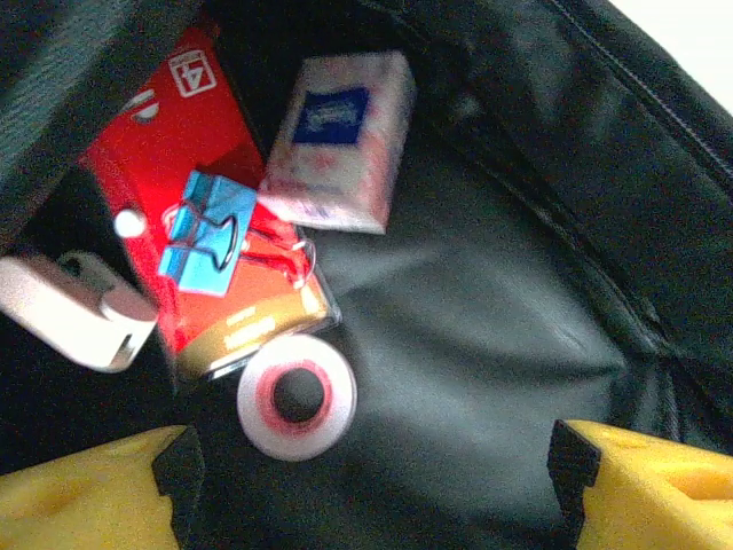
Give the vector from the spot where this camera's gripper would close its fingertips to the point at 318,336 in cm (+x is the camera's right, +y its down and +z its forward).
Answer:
(-2.6, -0.6, 12.3)

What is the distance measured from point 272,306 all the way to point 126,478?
0.495ft

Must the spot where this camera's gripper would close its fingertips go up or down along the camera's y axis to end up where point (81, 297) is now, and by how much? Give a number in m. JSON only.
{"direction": "up", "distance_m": 0.025}

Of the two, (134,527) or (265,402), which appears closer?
(134,527)

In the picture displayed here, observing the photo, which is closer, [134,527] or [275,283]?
[134,527]

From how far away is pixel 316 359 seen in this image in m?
0.202

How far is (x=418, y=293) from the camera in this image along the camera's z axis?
21.6cm

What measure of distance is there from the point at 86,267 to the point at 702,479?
24.7 centimetres

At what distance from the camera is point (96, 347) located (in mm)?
199

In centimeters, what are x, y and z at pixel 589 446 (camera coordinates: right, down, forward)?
(3.9, 3.0, 7.8)

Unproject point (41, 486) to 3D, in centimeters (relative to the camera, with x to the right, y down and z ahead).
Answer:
(-5.2, 3.3, 6.9)

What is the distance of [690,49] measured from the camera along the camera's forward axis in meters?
0.283

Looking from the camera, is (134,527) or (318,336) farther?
(318,336)

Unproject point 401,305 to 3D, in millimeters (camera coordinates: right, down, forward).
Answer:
(15, 15, 216)

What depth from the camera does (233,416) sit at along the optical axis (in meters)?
0.215

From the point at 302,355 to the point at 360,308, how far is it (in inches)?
1.44

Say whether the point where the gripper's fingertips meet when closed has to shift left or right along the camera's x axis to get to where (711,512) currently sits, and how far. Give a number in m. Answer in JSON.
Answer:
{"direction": "right", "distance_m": 0.044}

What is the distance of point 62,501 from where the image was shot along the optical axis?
7.1 cm

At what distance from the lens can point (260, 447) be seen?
197 mm

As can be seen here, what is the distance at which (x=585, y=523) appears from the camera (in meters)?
0.081

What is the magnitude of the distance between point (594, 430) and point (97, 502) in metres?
0.084

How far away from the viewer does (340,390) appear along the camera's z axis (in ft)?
0.657

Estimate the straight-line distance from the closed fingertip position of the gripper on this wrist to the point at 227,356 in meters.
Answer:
0.136

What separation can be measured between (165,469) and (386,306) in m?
0.146

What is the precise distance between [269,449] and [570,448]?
5.73 inches
